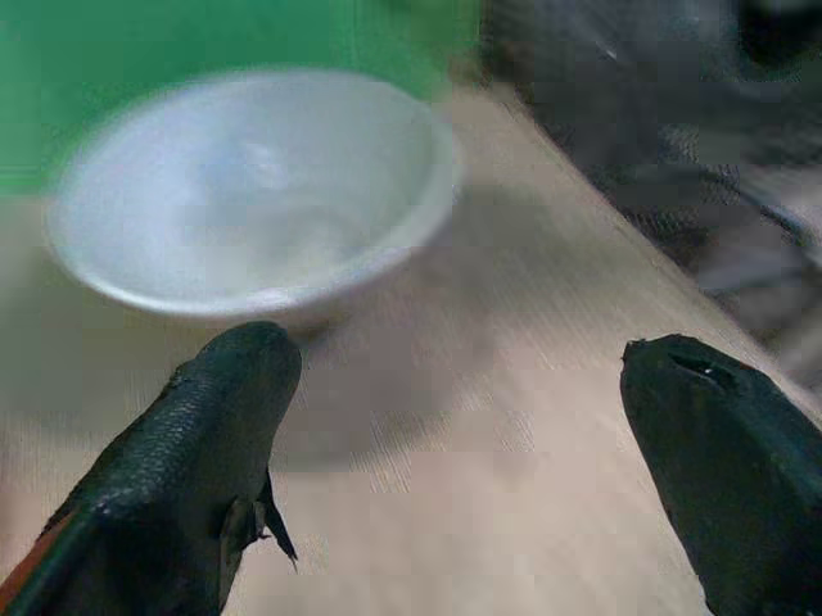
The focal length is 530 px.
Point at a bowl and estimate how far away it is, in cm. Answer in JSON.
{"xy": [261, 193], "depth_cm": 27.2}
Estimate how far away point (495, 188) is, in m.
0.289
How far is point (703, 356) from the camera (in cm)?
8.2
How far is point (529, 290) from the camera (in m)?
0.242
